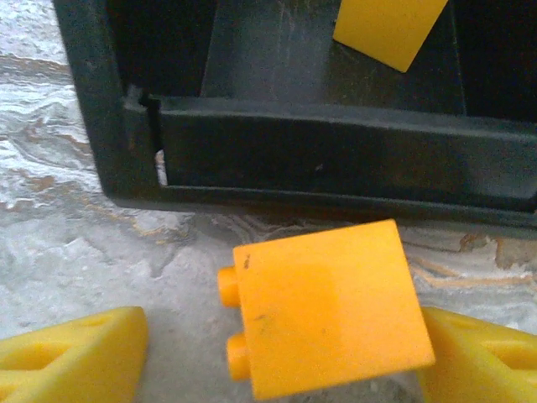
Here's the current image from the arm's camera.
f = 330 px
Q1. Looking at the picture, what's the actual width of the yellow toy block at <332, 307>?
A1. 0.038m

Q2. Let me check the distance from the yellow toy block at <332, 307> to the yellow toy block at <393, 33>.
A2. 0.098m

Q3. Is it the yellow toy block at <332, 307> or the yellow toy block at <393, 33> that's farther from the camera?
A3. the yellow toy block at <393, 33>

